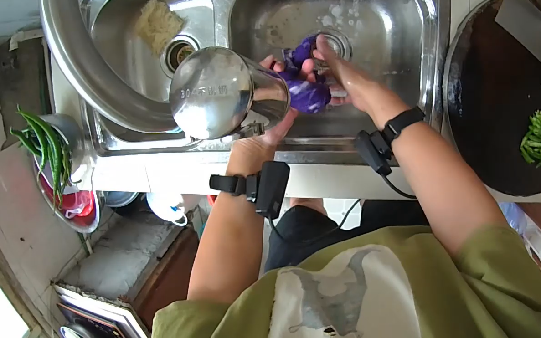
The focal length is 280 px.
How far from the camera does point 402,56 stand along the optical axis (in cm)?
48.8

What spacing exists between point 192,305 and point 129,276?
0.931 meters

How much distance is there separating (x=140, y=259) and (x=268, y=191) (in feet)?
3.390

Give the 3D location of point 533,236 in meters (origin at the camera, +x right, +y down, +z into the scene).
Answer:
(1.621, 0.402, 1.126)

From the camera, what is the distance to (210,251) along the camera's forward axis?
13.34 inches

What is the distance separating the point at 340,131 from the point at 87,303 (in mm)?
1106

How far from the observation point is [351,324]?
206 millimetres

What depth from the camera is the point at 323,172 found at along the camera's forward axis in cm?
48.5

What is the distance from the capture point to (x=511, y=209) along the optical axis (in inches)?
39.09

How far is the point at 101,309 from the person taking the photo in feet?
2.690

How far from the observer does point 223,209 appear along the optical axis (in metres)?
0.354

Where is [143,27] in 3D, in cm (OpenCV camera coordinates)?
(-31.4, -33.9, 56.1)

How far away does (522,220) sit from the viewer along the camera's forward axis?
904 millimetres

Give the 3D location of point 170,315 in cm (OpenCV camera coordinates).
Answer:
(-12.6, 17.0, 28.7)

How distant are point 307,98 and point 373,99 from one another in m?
0.098

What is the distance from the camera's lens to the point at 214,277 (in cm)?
32.2

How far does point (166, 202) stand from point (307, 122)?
0.782 m

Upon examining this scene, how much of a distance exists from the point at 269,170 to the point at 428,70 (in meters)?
0.316
